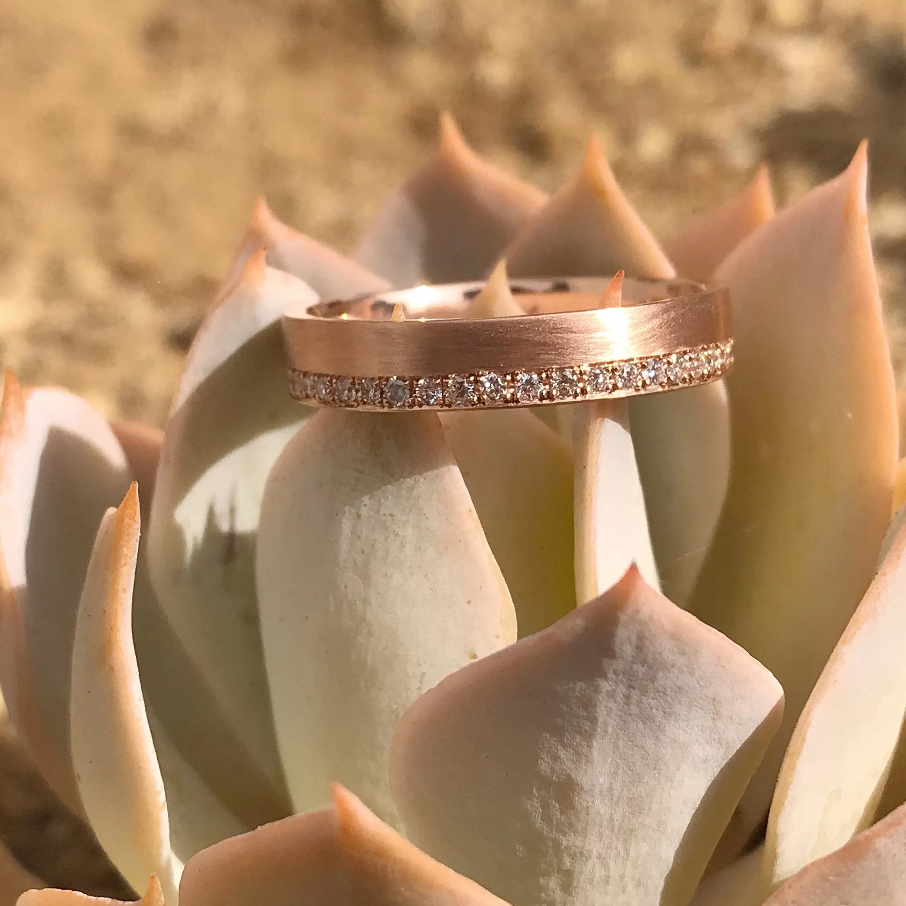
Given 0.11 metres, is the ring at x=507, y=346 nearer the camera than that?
Yes.
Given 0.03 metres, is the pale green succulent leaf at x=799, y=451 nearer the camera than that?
No.
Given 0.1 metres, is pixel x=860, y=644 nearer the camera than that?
Yes.
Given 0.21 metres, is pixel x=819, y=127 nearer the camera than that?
Yes.
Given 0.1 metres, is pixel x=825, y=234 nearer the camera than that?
Yes.
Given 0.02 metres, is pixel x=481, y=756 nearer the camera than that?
No.
